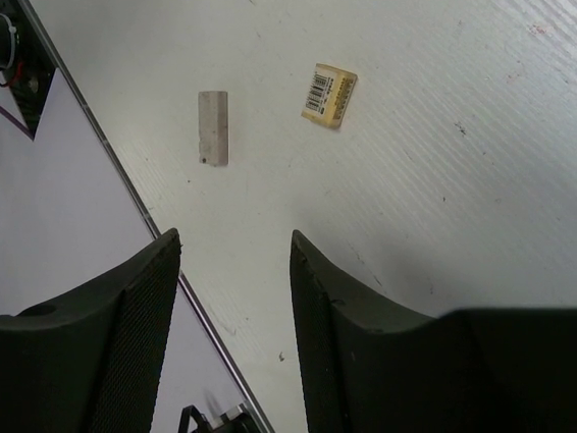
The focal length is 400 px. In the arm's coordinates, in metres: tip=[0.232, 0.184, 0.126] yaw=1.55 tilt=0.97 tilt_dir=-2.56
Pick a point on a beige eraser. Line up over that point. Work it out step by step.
Beige eraser: at (213, 102)
Going straight down, the gripper lands at: (365, 202)
Offset right in the image ≈ -0.114 m
Offset up in the image ≈ 0.064 m
Image right, in the arm's axes = (cos(yaw), sin(yaw)) = (cos(1.55), sin(1.55)) = (0.021, 1.000)
Image up, in the arm's axes = (-sin(yaw), cos(yaw)) = (-1.000, 0.021)
Move = offset right × image right + offset up × image up = -0.114 × (0.021, 1.000) + 0.064 × (-1.000, 0.021) = (-0.066, -0.113) m
New position = tip + move = (0.232, 0.184) + (-0.066, -0.113) = (0.166, 0.071) m
Length of the move = √((-0.066)² + (-0.113)²) = 0.131 m
Lined up before the move (within 0.02 m)? 0.131 ≥ 0.02, so no
